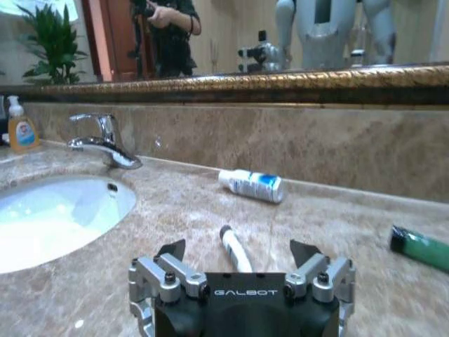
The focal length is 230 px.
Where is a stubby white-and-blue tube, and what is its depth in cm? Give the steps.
Position in the image: (252, 185)
Edges: (218, 176), (282, 191)
Size in the image = sqrt((282 - 218)**2 + (191 - 176)**2) = 66 px
True size ~ 14.2 cm
Distance from the camera = focal length * true size / size in the image = 230 * 14.2 / 66 = 49.5 cm
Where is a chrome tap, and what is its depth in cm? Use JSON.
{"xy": [103, 139], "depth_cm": 63.5}
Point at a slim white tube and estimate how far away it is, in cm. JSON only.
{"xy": [235, 249], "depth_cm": 30.9}
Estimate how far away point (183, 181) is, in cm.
55.9
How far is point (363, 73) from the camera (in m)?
0.398
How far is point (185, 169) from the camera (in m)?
0.618
